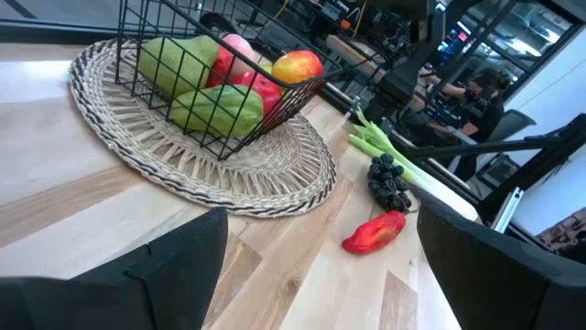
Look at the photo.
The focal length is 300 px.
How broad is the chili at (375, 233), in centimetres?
~4 cm
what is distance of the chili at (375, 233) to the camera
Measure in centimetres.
~36 cm
